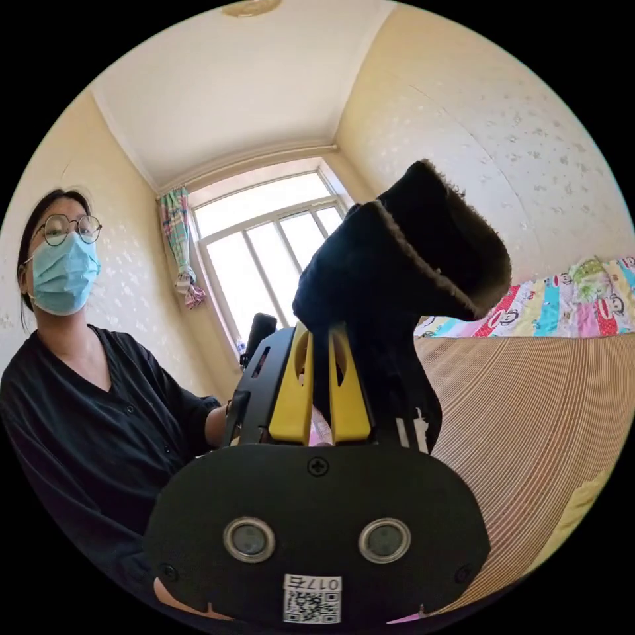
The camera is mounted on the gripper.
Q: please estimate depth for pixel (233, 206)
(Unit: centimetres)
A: 191.1 cm.
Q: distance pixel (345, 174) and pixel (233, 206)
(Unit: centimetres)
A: 149.8 cm.
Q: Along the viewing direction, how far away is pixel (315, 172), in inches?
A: 84.9 in.
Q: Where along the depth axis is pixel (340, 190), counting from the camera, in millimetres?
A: 2019 mm.
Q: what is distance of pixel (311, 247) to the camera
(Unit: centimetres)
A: 204.9 cm.
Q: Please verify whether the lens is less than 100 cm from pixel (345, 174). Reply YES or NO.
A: NO.
